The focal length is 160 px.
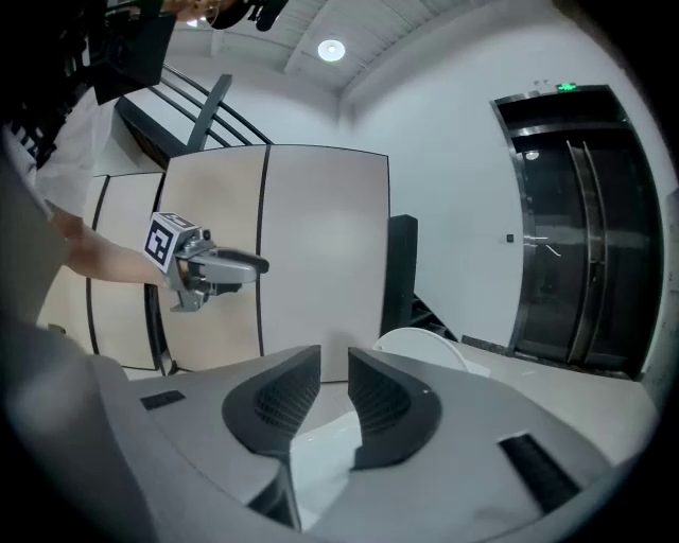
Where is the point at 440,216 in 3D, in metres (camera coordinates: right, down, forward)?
(1.477, -0.728, 1.926)

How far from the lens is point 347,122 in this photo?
3.228 metres

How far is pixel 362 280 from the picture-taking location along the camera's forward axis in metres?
1.095

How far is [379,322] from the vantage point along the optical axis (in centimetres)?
113.7

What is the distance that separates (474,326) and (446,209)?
1573 millimetres

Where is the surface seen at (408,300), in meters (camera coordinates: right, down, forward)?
(0.510, 0.215, 1.026)

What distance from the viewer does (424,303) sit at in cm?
214.1

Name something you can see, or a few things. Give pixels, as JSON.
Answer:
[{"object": "lid", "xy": [424, 344]}]

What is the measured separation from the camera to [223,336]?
0.984 m

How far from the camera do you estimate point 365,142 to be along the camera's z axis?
9.851 feet

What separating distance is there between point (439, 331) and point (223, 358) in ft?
7.875

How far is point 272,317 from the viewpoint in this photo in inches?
40.51

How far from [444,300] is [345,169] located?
202.7 centimetres

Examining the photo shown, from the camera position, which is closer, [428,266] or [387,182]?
[387,182]

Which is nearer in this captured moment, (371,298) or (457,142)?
(371,298)

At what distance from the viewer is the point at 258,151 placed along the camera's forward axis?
3.005ft

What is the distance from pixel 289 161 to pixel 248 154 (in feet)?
1.007

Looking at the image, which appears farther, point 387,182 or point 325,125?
point 325,125
